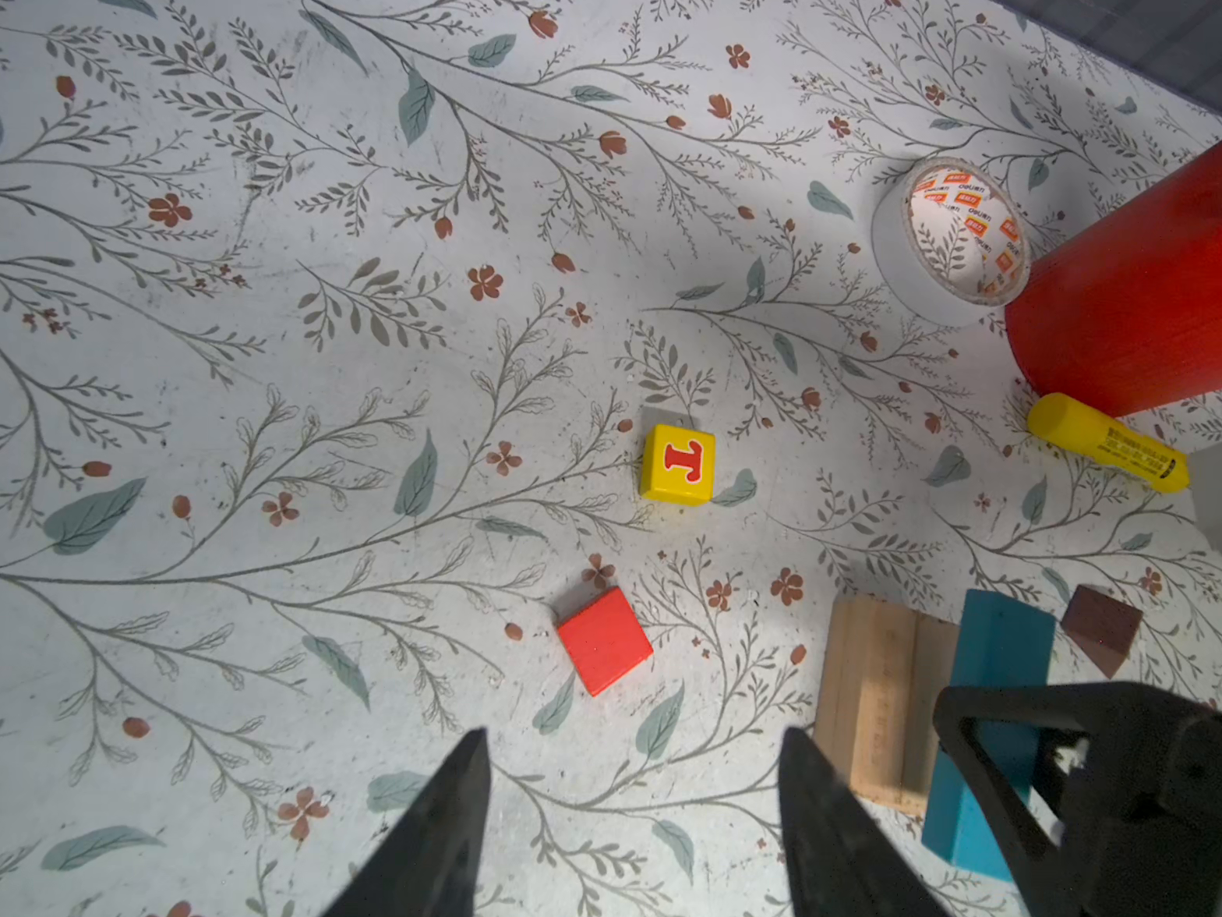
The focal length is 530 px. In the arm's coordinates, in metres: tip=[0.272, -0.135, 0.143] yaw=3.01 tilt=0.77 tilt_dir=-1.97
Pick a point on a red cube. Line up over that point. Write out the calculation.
Red cube: pixel (603, 637)
Going straight down, the gripper lands at: (547, 680)
Offset right in the image ≈ 0.021 m
Offset up in the image ≈ 0.016 m
Image right, in the arm's axes = (cos(yaw), sin(yaw)) = (cos(3.01), sin(3.01)) = (-0.991, 0.131)
Image up, in the arm's axes = (-sin(yaw), cos(yaw)) = (-0.131, -0.991)
Move = offset right · image right + offset up · image up = 0.021 · (-0.991, 0.131) + 0.016 · (-0.131, -0.991) = (-0.023, -0.013) m
New position = tip + move = (0.272, -0.135) + (-0.023, -0.013) = (0.249, -0.148) m
Distance to move = √((-0.023)² + (-0.013)²) = 0.026 m
Lined up to begin with (within 0.02 m)? 0.026 ≥ 0.02, so no
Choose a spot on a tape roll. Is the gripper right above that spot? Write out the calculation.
Tape roll: pixel (951, 247)
Going straight down, the gripper lands at: (547, 680)
Offset right in the image ≈ 0.245 m
Offset up in the image ≈ 0.232 m
Image right, in the arm's axes = (cos(yaw), sin(yaw)) = (cos(3.01), sin(3.01)) = (-0.991, 0.131)
Image up, in the arm's axes = (-sin(yaw), cos(yaw)) = (-0.131, -0.991)
Move = offset right · image right + offset up · image up = 0.245 · (-0.991, 0.131) + 0.232 · (-0.131, -0.991) = (-0.273, -0.198) m
New position = tip + move = (0.272, -0.135) + (-0.273, -0.198) = (-0.001, -0.333) m
Distance to move = √((-0.273)² + (-0.198)²) = 0.337 m
Lined up (within 0.02 m)? 0.337 ≥ 0.02, so no
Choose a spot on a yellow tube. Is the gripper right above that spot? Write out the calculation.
Yellow tube: pixel (1065, 423)
Going straight down, the gripper lands at: (547, 680)
Offset right in the image ≈ 0.282 m
Offset up in the image ≈ 0.120 m
Image right, in the arm's axes = (cos(yaw), sin(yaw)) = (cos(3.01), sin(3.01)) = (-0.991, 0.131)
Image up, in the arm's axes = (-sin(yaw), cos(yaw)) = (-0.131, -0.991)
Move = offset right · image right + offset up · image up = 0.282 · (-0.991, 0.131) + 0.120 · (-0.131, -0.991) = (-0.295, -0.082) m
New position = tip + move = (0.272, -0.135) + (-0.295, -0.082) = (-0.023, -0.217) m
Distance to move = √((-0.295)² + (-0.082)²) = 0.306 m
Lined up (within 0.02 m)? 0.306 ≥ 0.02, so no
